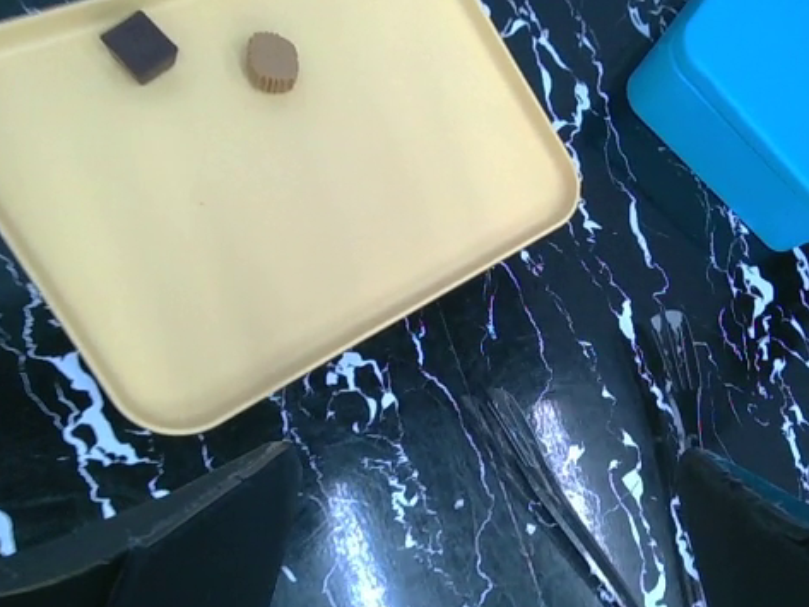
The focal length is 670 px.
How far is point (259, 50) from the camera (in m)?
0.363
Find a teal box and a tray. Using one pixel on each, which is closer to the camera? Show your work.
Teal box: pixel (751, 101), depth ≈ 43.7 cm
Tray: pixel (291, 253), depth ≈ 37.3 cm
Comparison: 37.3 < 43.7
Closer to the camera: tray
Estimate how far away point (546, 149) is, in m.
0.443
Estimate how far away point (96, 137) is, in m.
0.341
